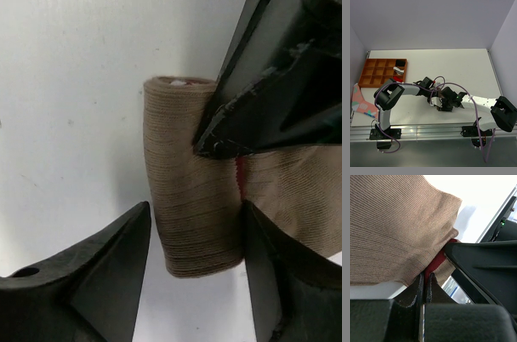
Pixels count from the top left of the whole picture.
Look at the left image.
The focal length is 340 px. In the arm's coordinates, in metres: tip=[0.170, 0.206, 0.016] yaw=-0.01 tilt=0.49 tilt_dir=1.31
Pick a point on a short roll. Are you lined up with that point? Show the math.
Short roll: at (187, 179)
Going straight down, the gripper lands at: (195, 210)
Error right in the picture ≈ -0.003 m
Error up in the picture ≈ 0.020 m
Picture right, in the arm's axes = (cos(yaw), sin(yaw)) = (cos(-0.01), sin(-0.01)) = (1.000, -0.010)
Picture up, in the arm's axes = (-sin(yaw), cos(yaw)) = (0.010, 1.000)
Move = error right * picture right + error up * picture up = -0.003 * (1.000, -0.010) + 0.020 * (0.010, 1.000) = (-0.003, 0.020) m
New position = tip + move = (0.170, 0.206) + (-0.003, 0.020) = (0.167, 0.226) m
Length of the move = sqrt((-0.003)^2 + 0.020^2) = 0.02022 m
Lined up (within 0.02 m)? 0.02022 >= 0.02, so no
